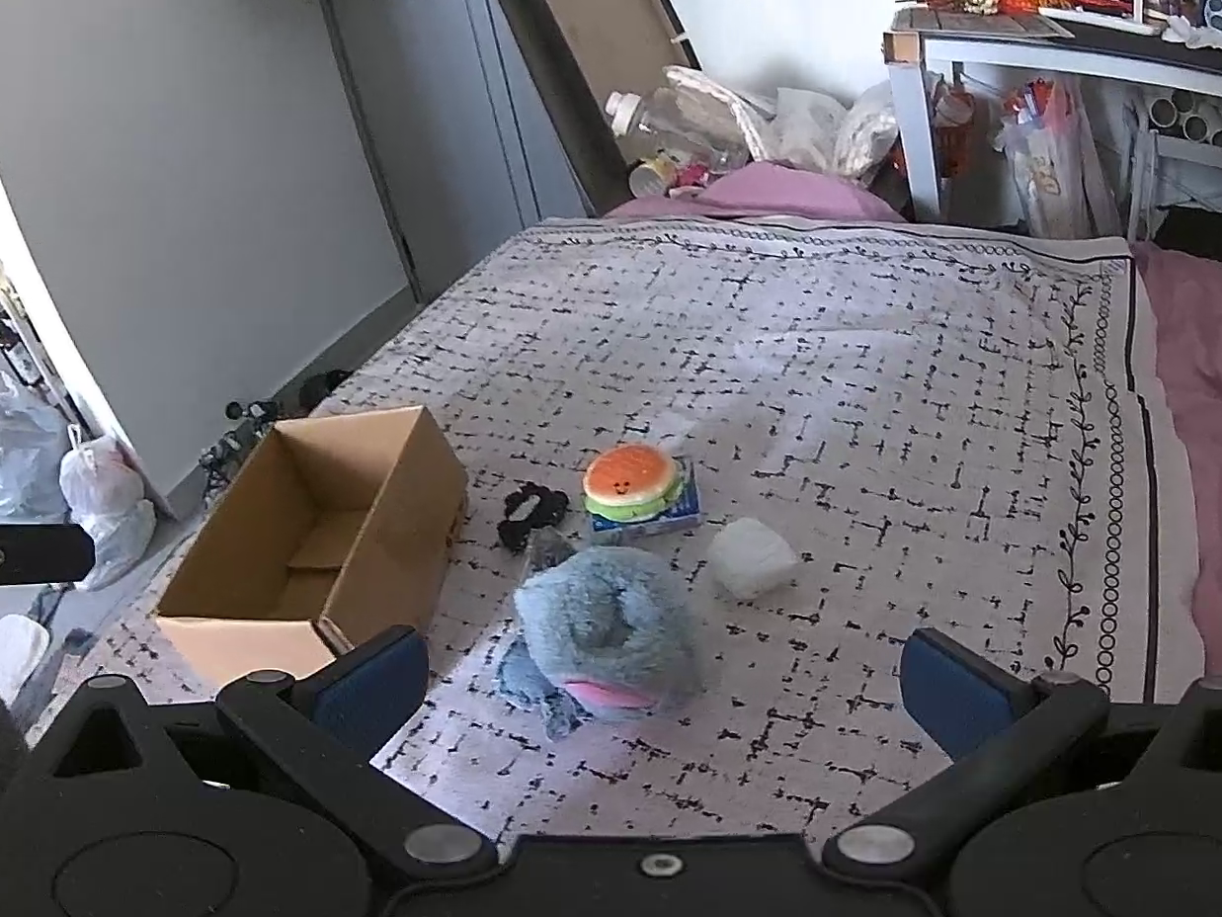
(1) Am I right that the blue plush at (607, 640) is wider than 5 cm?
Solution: yes
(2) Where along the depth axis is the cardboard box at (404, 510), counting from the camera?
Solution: 46.0 cm
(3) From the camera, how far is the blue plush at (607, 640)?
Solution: 35.8 cm
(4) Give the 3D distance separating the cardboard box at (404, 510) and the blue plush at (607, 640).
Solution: 18.2 cm
